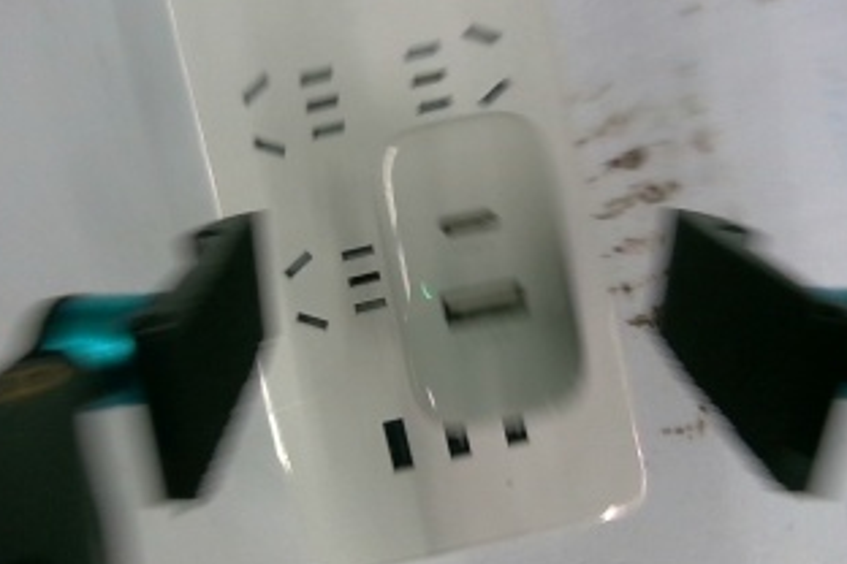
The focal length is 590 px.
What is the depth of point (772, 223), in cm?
17.0
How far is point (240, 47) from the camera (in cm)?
14.8
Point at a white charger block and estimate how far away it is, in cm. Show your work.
Pixel: (484, 264)
Opposite edges: (450, 119), (505, 423)
Apparent size = √((505 - 450)² + (423 - 119)²) = 309 px
Actual size ≈ 7.6 cm
Depth = focal length · actual size / apparent size = 590 · 7.6 / 309 = 14.5 cm
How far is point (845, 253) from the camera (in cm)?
17.0
